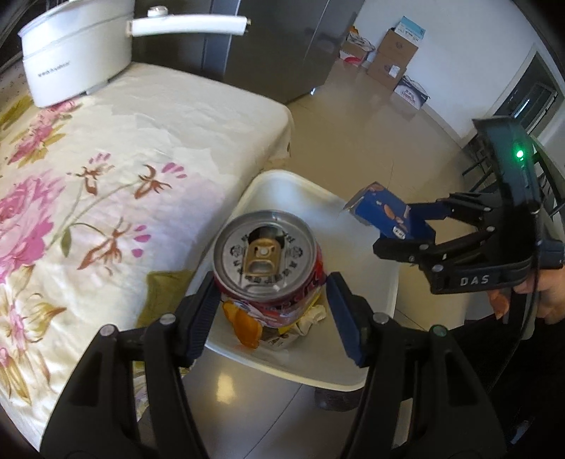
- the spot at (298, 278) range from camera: 9.6 centimetres.
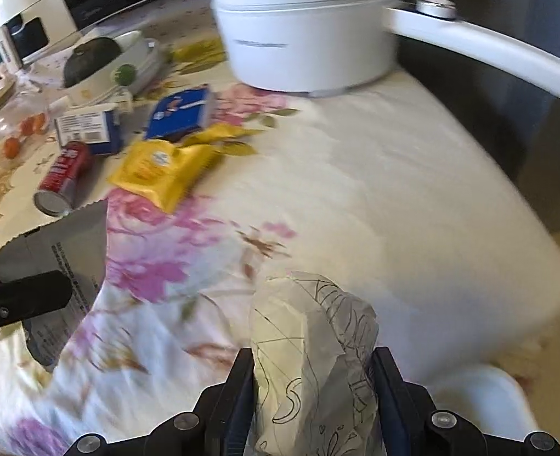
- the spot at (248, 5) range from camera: 28.6 centimetres.
